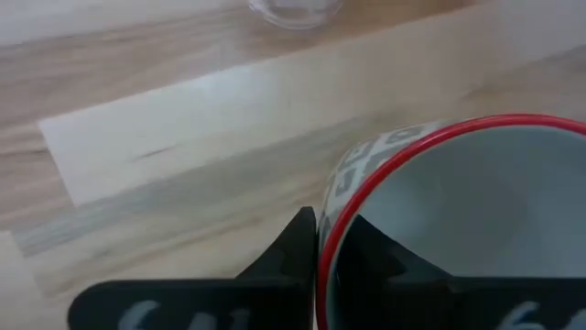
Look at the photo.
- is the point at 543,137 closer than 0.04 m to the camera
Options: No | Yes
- No
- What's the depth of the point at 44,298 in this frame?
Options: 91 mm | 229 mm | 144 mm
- 144 mm
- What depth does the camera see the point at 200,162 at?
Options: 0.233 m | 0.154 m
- 0.154 m
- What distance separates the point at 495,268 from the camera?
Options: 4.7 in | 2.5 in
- 4.7 in
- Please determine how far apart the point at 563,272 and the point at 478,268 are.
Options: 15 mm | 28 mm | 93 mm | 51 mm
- 28 mm
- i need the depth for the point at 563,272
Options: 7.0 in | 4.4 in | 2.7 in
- 4.4 in
